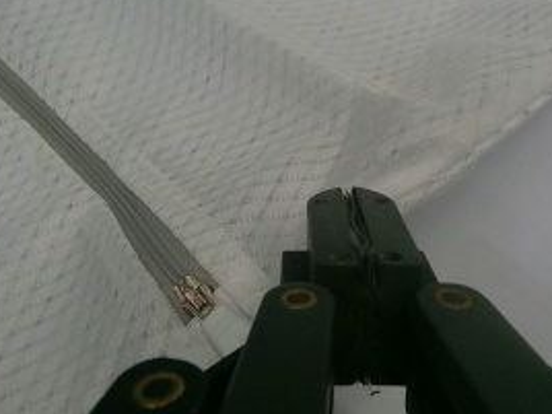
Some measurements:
(1) Let me know the depth of the surface at (104, 246). (Unit: cm)
Solution: 16.3
(2) how far apart the surface at (382, 134) and the surface at (104, 246)
(Unit: cm)
Solution: 10.9
(3) If you measured straight from the surface at (252, 136) to the surface at (58, 73) with a ruler, what would you get, in cm?
Solution: 9.3
